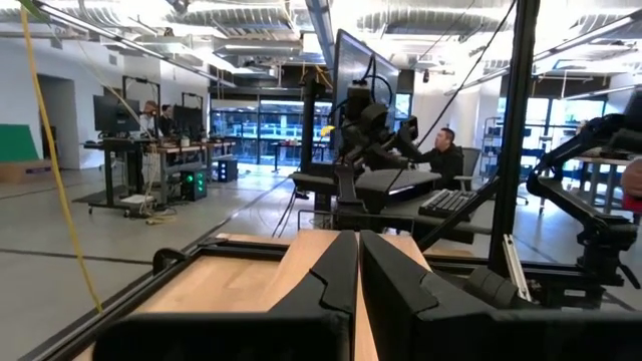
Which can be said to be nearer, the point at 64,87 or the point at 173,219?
the point at 173,219

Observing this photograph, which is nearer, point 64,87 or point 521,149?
point 521,149

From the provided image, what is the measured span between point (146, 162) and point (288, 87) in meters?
2.70

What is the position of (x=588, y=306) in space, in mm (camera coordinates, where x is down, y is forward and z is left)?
(285, 746, -614)

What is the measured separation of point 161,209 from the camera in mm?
4261

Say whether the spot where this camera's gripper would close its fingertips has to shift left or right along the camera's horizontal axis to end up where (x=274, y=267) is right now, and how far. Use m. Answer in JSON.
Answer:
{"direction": "left", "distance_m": 0.126}

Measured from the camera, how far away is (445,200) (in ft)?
3.75

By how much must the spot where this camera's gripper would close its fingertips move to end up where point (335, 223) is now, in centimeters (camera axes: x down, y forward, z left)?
(7.7, 68.4, -1.8)

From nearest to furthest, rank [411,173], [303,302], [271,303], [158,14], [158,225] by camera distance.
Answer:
[303,302]
[271,303]
[411,173]
[158,225]
[158,14]

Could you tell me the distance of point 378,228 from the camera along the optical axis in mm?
1113

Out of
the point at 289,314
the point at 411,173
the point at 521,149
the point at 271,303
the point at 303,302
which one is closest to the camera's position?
the point at 289,314

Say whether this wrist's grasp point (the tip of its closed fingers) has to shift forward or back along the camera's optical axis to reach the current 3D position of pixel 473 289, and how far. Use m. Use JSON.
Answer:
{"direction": "forward", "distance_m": 0.486}

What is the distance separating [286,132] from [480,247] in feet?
16.61

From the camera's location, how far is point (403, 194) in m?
1.28

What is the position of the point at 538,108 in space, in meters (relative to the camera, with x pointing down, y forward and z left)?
(-1.222, 5.245, -3.492)

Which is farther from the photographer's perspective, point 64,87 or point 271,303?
point 64,87

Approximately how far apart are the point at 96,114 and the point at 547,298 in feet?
14.69

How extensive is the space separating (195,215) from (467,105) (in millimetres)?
4457

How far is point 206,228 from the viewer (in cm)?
363.7

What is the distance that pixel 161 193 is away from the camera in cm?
436.7

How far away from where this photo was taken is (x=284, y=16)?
178.14 inches

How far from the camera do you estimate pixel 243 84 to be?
5.87 metres

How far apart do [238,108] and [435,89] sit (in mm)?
3445

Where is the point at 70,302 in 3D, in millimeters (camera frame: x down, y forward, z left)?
(773, 2092, 1650)

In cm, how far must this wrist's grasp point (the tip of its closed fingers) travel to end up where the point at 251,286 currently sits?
60.1

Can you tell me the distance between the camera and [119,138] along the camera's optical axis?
156.01 inches

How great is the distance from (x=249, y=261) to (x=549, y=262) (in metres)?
0.76
